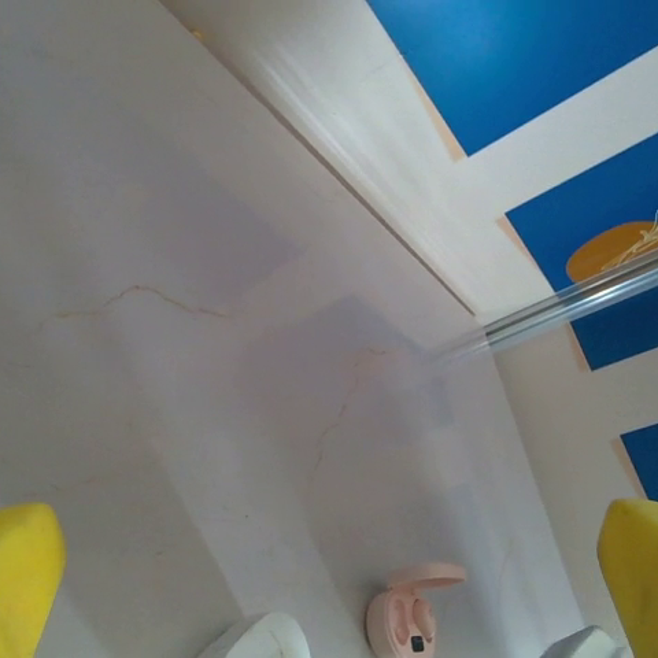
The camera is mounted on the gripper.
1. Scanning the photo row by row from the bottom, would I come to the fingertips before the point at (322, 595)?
Nope.
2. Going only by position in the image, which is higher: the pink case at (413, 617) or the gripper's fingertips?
In the image, the gripper's fingertips appear higher than the pink case at (413, 617).
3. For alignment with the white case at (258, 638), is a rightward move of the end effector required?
Nope
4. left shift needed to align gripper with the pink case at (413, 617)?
Nope
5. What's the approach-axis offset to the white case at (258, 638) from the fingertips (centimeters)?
About 6.6 cm, forward only.
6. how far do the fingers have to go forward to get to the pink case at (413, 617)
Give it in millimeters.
148 mm forward.
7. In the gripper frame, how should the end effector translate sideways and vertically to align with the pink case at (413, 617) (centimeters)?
It's 5.4 cm right and 22.7 cm down in the gripper's frame.
